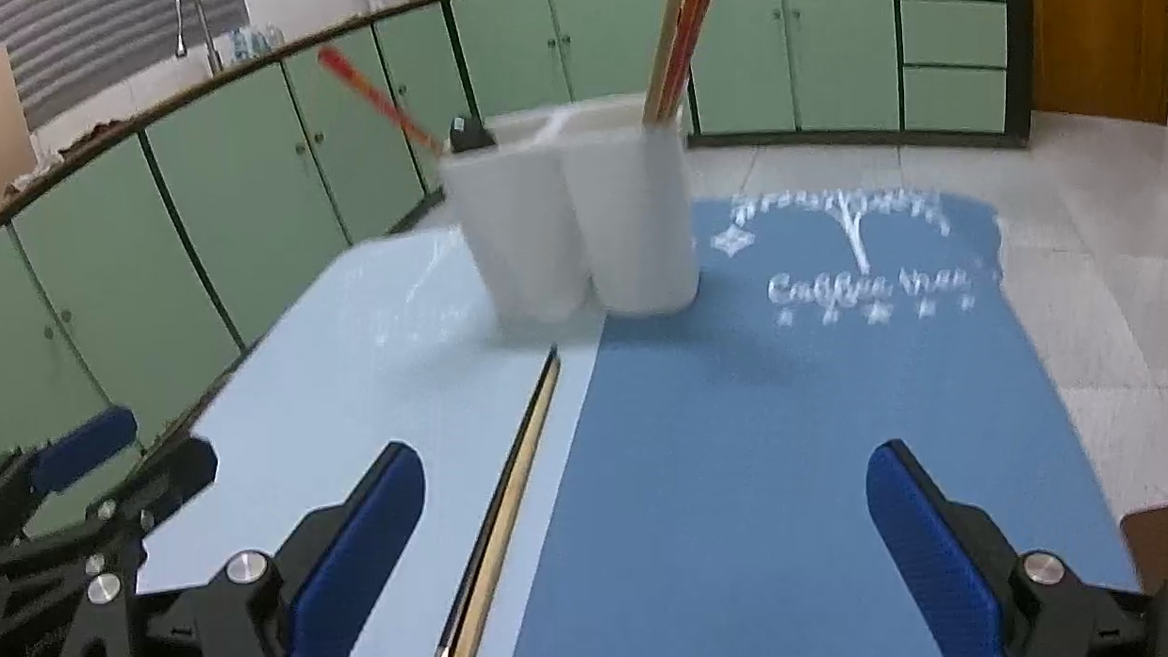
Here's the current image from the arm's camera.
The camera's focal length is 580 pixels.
### Hey, how wide's the white utensil holder @ column 626, row 172 (cm)?
7 centimetres

### How big is the white utensil holder @ column 626, row 172 along its longest side (cm)?
14 centimetres

